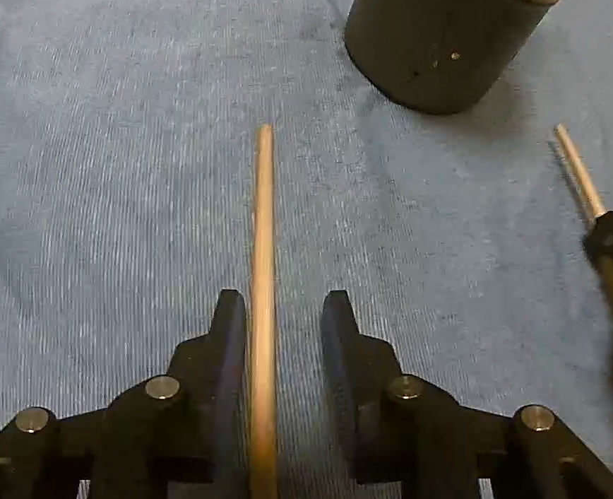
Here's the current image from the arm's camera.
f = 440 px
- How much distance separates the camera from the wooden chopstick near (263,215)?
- 14.6 cm.
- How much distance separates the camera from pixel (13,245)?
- 12.7 cm.
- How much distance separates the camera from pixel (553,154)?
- 19.2 cm.
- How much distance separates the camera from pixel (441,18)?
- 13.9 cm.
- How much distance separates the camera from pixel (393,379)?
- 8.7 cm.
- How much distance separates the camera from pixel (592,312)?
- 16.3 cm.
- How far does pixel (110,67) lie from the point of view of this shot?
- 16.0 cm.
